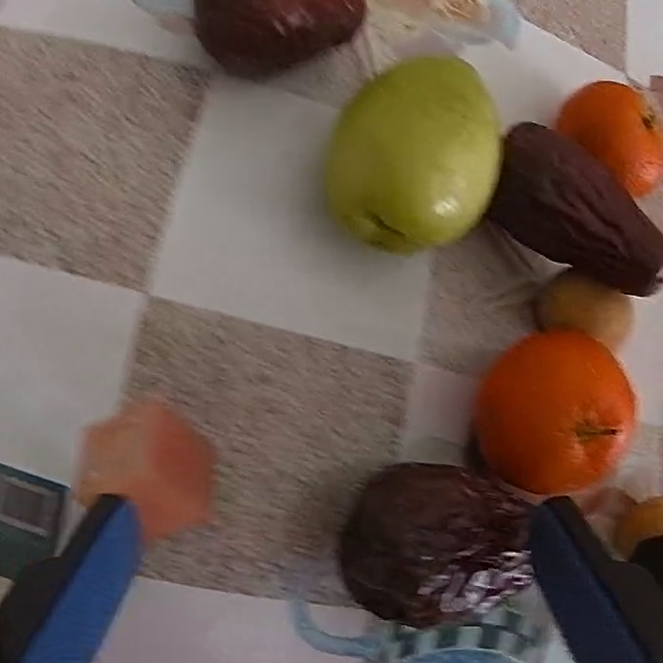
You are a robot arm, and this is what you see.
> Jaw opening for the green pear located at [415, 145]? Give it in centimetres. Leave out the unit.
3.7
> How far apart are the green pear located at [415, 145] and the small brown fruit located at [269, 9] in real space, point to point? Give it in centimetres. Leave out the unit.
4.7
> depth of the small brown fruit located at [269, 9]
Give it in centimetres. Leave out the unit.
11.9
